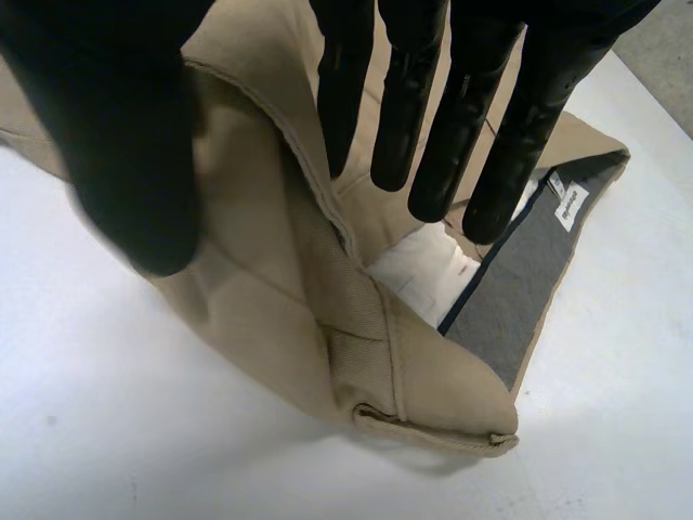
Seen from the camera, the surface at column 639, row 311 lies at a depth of 29.6 cm.
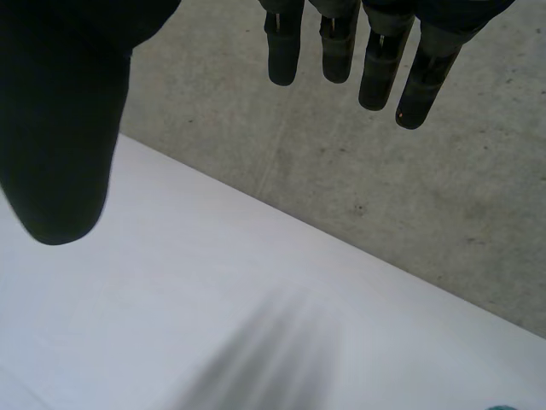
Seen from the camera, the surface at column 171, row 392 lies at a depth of 25.1 cm.
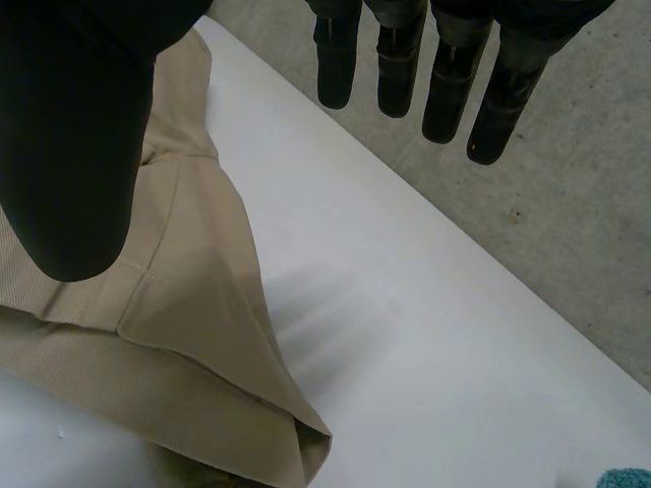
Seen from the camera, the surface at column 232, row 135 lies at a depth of 47.4 cm.
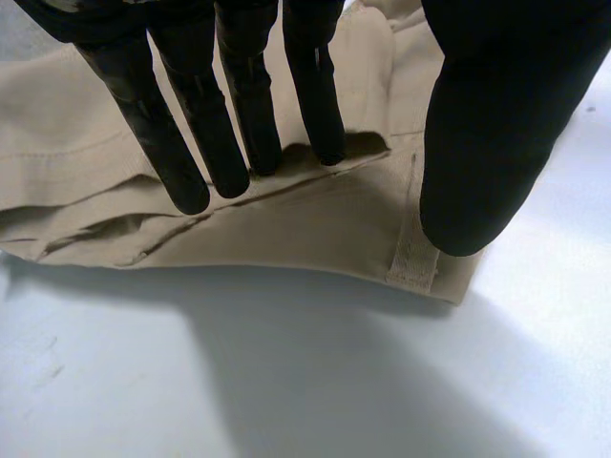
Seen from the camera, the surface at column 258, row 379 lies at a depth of 14.5 cm.
